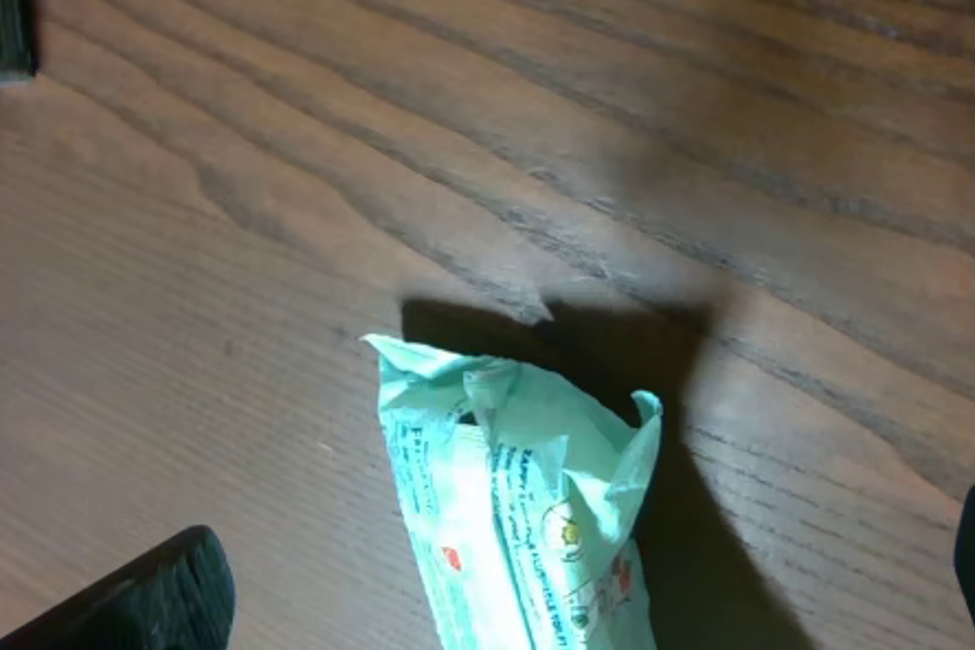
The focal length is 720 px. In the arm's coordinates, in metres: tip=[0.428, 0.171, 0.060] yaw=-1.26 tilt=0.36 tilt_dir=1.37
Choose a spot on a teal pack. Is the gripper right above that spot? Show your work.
Teal pack: at (521, 464)
Spot straight below the gripper: (660, 405)
Gap right in the picture: about -0.021 m
Gap up in the picture: about -0.004 m
Picture right, in the arm's axes = (cos(yaw), sin(yaw)) = (cos(-1.26), sin(-1.26)) = (0.306, -0.952)
Picture up, in the arm's axes = (-sin(yaw), cos(yaw)) = (0.952, 0.306)
Move = gap right * picture right + gap up * picture up = -0.021 * (0.306, -0.952) + (-0.004) * (0.952, 0.306) = (-0.010, 0.019) m
Goal = tip + move = (0.428, 0.171) + (-0.010, 0.019) = (0.418, 0.190) m
Length of the move = sqrt((-0.010)^2 + 0.019^2) = 0.021 m
Lined up (within 0.02 m)? 0.021 >= 0.02, so no
